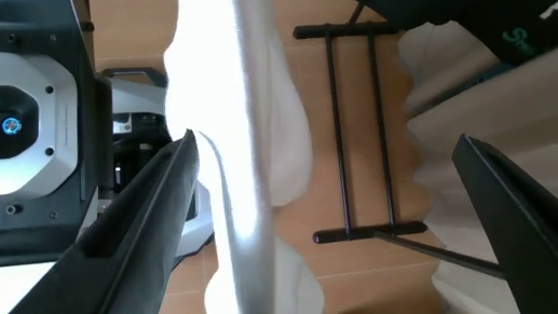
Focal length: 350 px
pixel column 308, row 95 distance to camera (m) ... 1.237
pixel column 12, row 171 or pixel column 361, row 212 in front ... pixel column 12, row 171
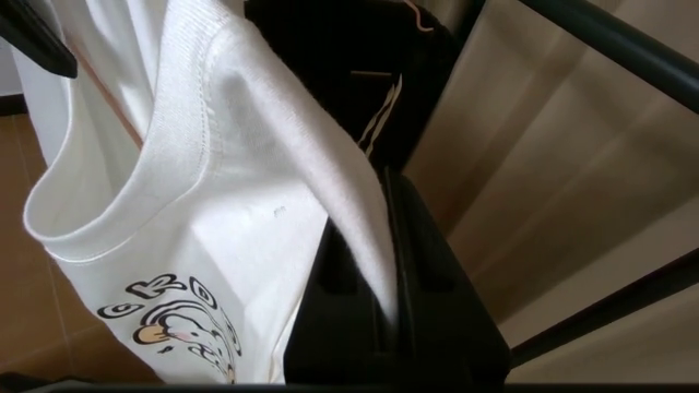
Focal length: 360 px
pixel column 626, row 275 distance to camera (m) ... 0.444
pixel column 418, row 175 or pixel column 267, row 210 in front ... pixel column 267, row 210
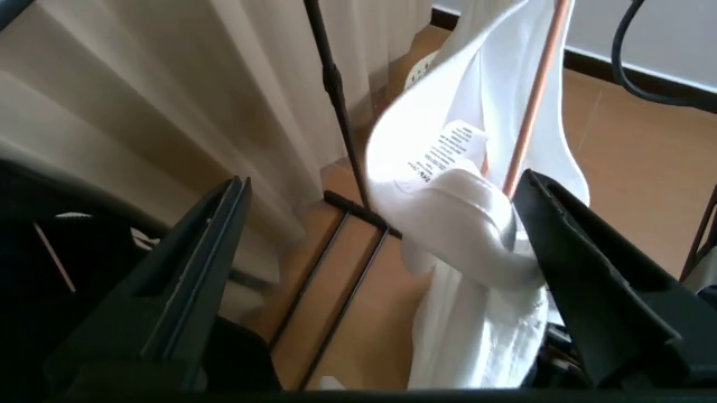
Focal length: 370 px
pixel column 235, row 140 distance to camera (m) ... 0.823
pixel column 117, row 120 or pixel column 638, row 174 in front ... pixel column 117, row 120
